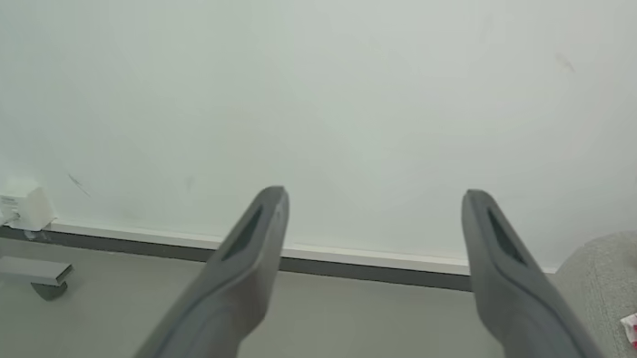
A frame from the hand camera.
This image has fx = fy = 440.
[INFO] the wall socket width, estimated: 10 centimetres.
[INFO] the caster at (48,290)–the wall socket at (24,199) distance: 20 centimetres.
